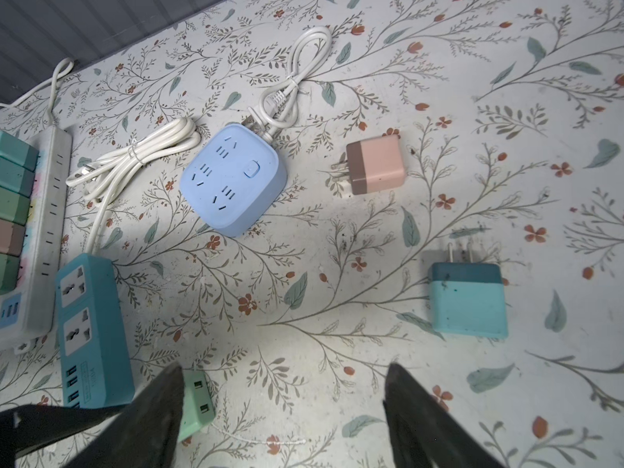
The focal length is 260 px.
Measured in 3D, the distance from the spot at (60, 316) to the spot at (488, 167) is 43.6 cm.
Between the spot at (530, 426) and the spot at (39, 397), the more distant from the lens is the spot at (39, 397).
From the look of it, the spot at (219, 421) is 22.1 cm from the camera.
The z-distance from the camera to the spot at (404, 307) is 21.9 cm.
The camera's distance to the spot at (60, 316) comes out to 25.4 cm.
